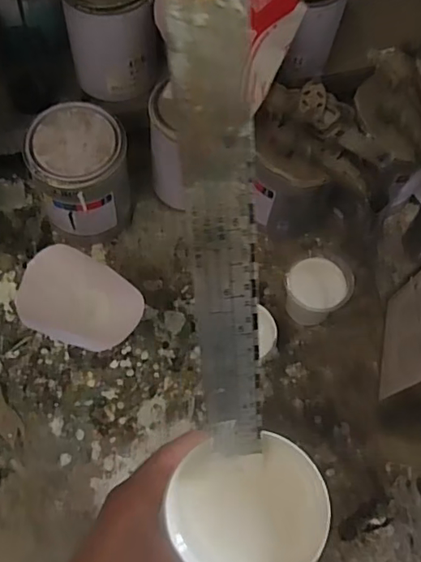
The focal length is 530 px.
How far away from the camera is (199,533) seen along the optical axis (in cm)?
30.9

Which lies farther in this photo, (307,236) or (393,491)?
(307,236)

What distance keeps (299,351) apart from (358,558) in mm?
214

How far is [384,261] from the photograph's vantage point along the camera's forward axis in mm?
664

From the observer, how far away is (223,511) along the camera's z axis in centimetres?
31.8

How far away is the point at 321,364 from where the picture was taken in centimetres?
60.7

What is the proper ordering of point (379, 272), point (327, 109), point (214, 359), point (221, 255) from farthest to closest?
1. point (379, 272)
2. point (327, 109)
3. point (214, 359)
4. point (221, 255)

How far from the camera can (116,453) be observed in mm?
551

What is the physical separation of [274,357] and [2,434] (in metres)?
0.31

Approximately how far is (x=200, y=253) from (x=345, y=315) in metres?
0.41

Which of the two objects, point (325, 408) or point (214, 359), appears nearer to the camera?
point (214, 359)

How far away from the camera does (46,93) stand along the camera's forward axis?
0.66m

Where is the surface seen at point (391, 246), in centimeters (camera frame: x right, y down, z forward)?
(22.0, -4.1, 66.6)

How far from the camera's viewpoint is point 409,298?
1.884 feet

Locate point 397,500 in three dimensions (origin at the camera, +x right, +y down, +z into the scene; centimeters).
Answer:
(19.1, 22.6, 55.6)

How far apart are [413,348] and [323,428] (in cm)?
13.1

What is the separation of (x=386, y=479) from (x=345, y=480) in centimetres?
4.3

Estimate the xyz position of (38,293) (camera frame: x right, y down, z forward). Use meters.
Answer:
(-0.167, 0.013, 0.499)

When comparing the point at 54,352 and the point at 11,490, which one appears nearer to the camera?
the point at 11,490

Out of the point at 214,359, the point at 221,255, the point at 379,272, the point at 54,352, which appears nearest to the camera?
the point at 221,255

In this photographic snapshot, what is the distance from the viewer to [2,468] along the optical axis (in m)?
0.53

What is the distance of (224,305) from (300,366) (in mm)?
359

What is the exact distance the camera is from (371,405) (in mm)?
589
